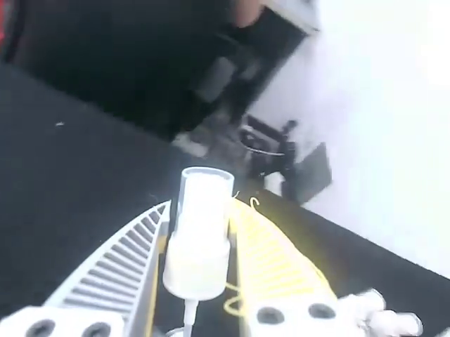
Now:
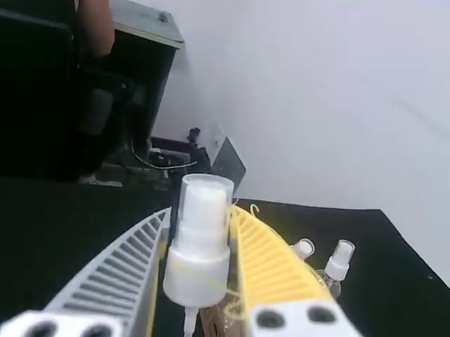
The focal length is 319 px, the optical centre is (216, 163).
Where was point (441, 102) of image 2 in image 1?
out of view
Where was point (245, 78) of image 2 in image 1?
[372, 88]
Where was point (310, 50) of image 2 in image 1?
out of view
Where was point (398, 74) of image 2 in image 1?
out of view
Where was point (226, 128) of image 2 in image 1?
[328, 133]
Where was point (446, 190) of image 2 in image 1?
out of view
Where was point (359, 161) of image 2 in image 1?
out of view
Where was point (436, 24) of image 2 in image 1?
out of view
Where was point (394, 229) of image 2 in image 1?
out of view
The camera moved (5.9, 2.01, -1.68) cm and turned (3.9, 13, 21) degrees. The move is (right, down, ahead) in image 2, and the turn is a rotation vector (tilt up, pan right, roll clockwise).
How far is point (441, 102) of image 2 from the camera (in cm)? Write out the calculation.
Same point in image 1: out of view, so can't triangulate
Depth ≈ 65.4 cm
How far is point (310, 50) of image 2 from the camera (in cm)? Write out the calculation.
Same point in image 1: out of view, so can't triangulate
Depth ≈ 100.0 cm
